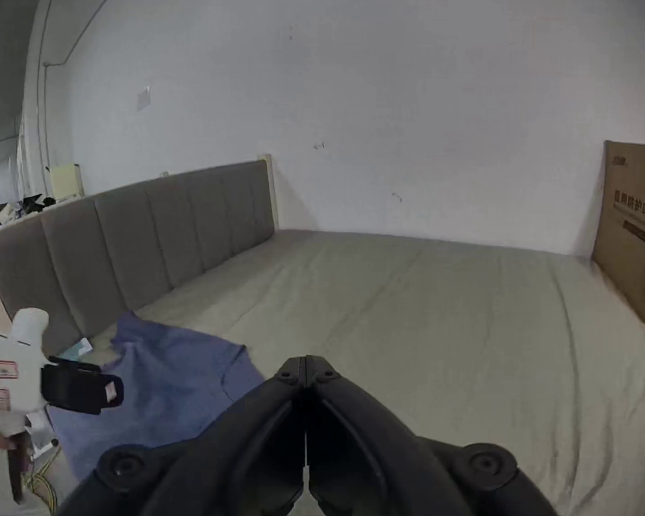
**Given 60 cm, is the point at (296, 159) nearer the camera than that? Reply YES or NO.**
NO

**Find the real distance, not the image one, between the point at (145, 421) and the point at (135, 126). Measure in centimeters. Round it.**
216 cm

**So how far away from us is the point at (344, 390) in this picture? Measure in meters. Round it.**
0.08 m

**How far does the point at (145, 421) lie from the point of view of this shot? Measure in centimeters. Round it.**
29 cm

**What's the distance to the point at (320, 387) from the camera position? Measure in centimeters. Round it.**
8 cm

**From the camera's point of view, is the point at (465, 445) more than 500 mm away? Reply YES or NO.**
NO

